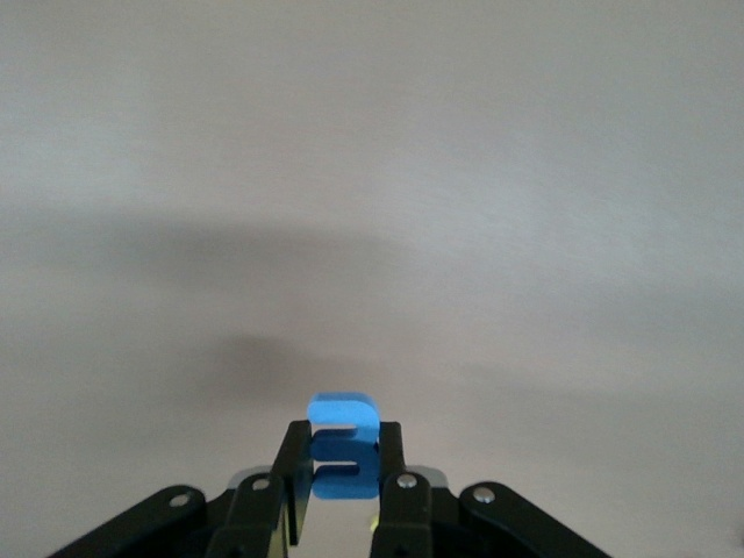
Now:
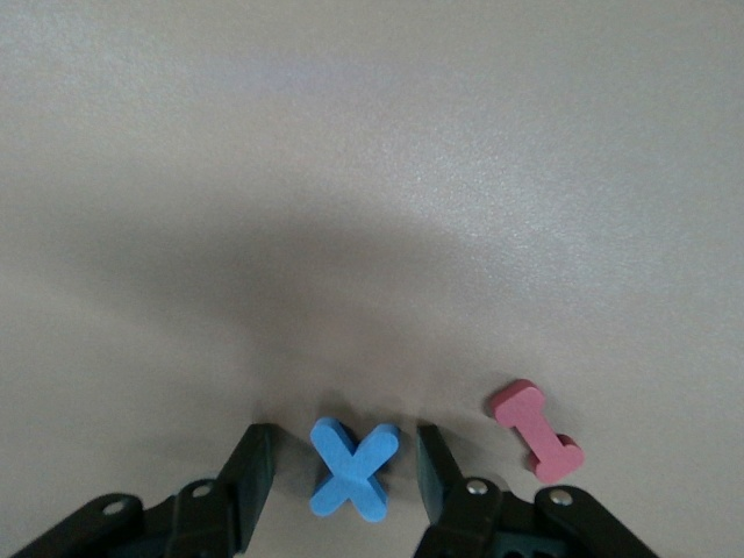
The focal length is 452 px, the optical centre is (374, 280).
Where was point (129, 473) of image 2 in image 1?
out of view
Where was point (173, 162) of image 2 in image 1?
[534, 455]
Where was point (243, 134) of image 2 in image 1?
[568, 432]
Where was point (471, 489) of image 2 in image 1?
on the gripper
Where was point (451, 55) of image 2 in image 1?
[666, 366]
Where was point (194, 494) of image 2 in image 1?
on the gripper
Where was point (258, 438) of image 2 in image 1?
on the gripper
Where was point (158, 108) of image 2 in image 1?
[521, 431]
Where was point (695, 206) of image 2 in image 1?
out of view
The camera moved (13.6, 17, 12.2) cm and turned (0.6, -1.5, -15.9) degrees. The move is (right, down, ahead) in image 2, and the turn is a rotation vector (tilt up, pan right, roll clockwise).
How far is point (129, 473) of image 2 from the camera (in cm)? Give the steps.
Same point in image 1: out of view, so can't triangulate
Estimated depth ≈ 15.8 cm
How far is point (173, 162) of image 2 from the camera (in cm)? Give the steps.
Same point in image 1: (534, 455)
Lens distortion: small
Without the rotation = (534, 455) rotated by (-0.6, 1.5, 15.9) degrees = (492, 501)
Disparity in y = 501 − 162 = 339 px
Pixels from centre = 501 − 280 = 221 px
Depth = (focal length × move down − pixels from centre × move ahead) ÷ disparity = (452 × 17 − 221 × 12.2) ÷ 339 = (7684 − 2696.2) ÷ 339 = 4987.8 ÷ 339 = 14.7 cm
